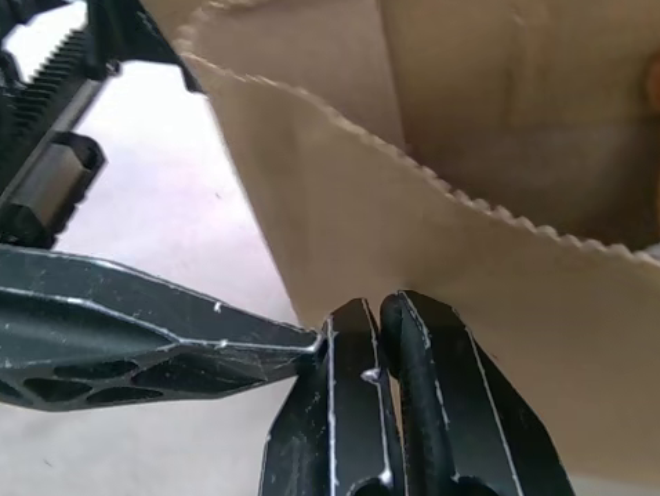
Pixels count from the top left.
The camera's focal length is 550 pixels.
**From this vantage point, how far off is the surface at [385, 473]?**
0.060 m.

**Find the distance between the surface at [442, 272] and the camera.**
0.088 m.

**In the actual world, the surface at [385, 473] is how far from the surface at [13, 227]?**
0.091 m.

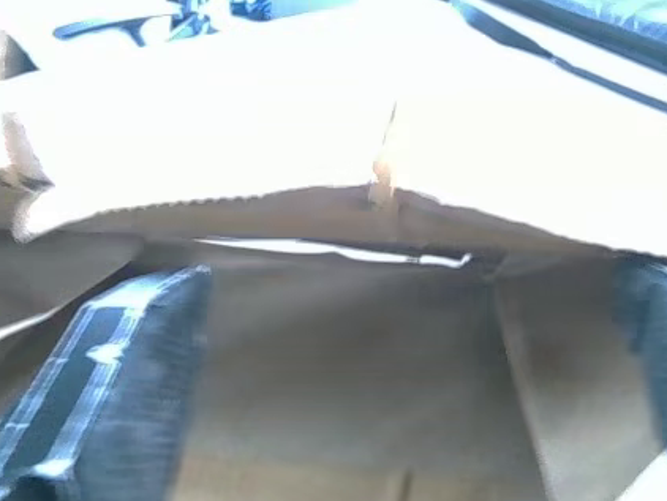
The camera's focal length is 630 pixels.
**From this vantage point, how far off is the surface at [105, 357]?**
0.073 m.

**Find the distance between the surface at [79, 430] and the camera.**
0.066 m.

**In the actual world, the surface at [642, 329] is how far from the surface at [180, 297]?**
0.069 m.

